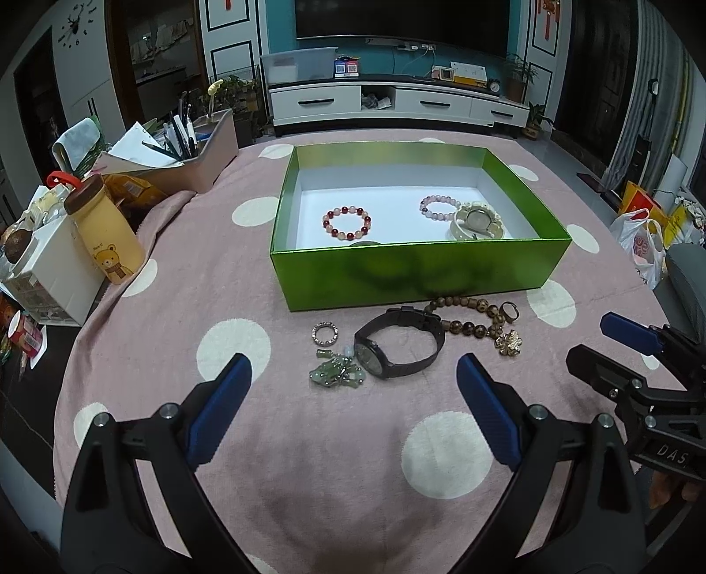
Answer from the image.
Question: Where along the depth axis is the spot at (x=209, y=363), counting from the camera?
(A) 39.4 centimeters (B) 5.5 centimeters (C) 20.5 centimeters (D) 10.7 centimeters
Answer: C

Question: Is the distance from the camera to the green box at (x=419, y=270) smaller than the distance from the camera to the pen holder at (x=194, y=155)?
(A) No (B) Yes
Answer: B

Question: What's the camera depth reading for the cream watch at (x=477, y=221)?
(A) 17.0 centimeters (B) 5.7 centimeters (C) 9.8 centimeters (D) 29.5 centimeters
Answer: D

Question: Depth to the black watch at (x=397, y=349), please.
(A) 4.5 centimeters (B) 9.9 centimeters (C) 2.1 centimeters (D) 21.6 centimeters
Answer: D

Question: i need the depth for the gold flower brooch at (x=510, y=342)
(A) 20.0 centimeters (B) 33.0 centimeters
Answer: A

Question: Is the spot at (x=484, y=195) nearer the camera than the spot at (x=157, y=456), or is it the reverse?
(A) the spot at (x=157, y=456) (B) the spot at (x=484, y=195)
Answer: A

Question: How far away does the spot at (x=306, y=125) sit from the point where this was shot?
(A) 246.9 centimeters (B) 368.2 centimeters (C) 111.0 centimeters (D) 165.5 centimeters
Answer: D

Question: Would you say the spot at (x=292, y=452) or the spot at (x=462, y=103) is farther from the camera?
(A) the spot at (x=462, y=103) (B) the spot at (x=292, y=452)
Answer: A

